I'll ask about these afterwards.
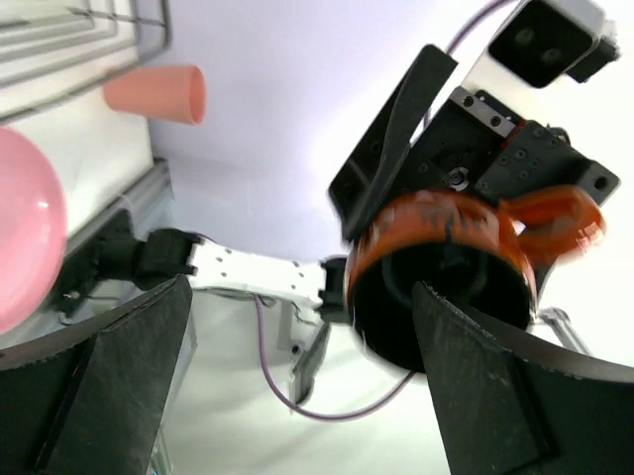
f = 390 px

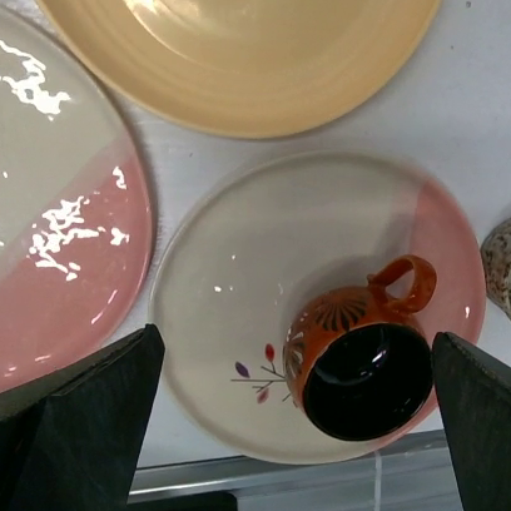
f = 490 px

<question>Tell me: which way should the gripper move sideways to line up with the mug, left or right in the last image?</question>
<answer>right</answer>
